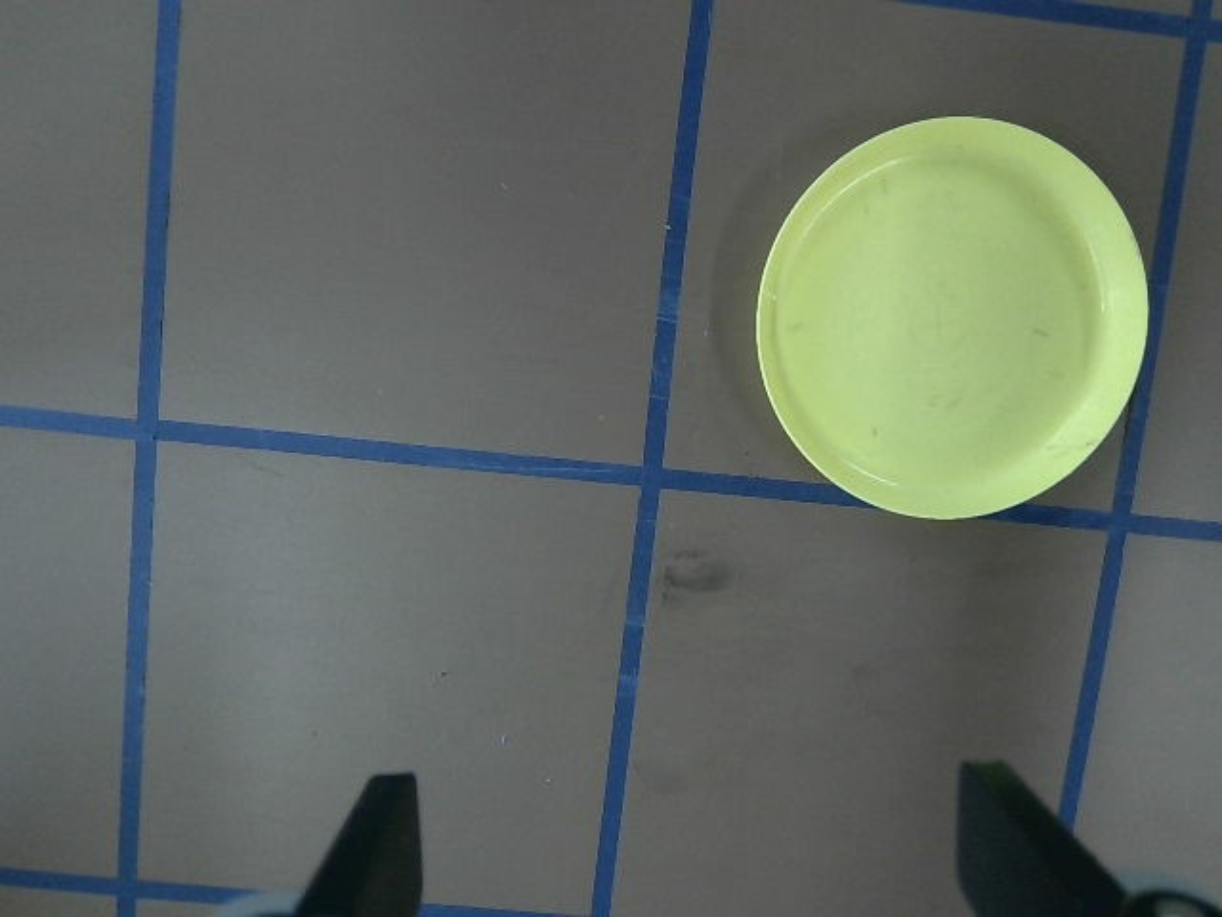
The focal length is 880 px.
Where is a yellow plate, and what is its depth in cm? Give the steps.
Pixel: (955, 316)
Edges: (951, 117), (951, 518)
Size in pixels = 518 − 117 = 401 px
True size ≈ 18.7 cm
Distance = focal length × true size / size in pixels = 880 × 18.7 / 401 = 41.0 cm
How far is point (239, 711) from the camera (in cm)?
44.3
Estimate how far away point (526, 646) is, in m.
0.443
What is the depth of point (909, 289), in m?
0.424
